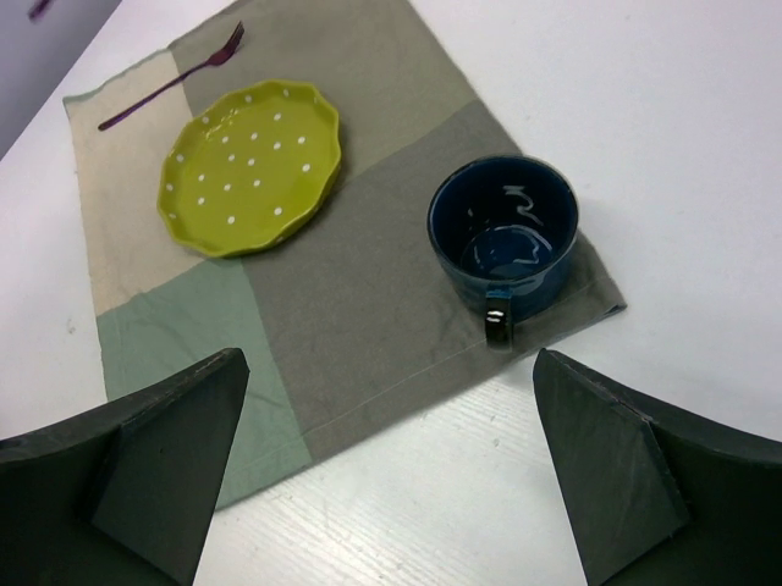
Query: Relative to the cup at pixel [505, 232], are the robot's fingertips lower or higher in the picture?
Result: In the picture, the robot's fingertips appear lower than the cup at pixel [505, 232].
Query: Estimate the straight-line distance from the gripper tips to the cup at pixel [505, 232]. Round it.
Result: I estimate 24 cm.
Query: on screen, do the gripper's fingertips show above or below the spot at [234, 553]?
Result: The gripper's fingertips appear above the spot at [234, 553] in the photo.
